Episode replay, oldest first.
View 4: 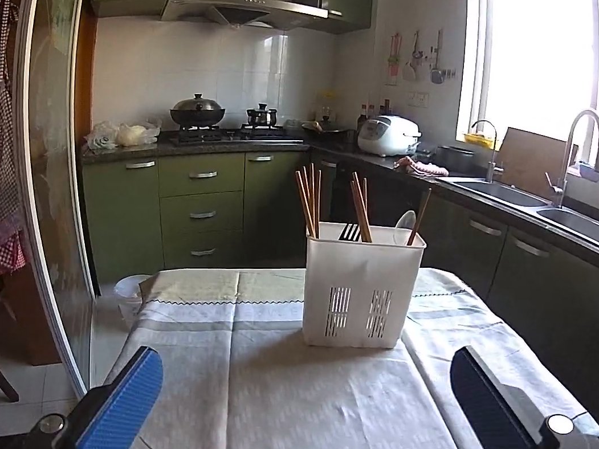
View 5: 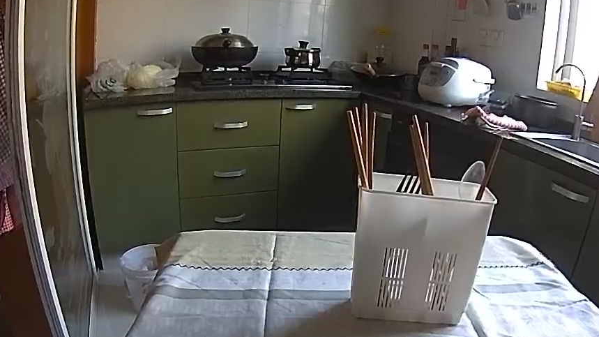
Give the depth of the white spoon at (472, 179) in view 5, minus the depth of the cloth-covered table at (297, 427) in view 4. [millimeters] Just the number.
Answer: 130
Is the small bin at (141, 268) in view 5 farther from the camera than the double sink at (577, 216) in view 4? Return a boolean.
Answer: True
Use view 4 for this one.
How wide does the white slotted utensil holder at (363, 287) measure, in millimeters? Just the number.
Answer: 136
